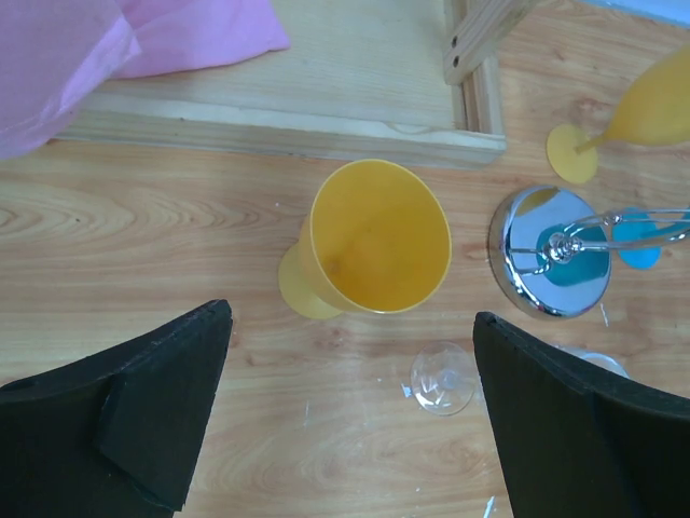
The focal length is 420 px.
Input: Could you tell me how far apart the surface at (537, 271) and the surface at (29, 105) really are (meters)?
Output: approx 0.420 m
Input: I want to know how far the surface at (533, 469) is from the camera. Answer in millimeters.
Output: The camera is 98 mm from the surface at (533, 469).
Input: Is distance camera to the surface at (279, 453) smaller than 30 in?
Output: Yep
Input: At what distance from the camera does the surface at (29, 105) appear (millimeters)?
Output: Roughly 198 mm from the viewpoint.
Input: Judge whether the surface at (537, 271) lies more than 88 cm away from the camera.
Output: Nope
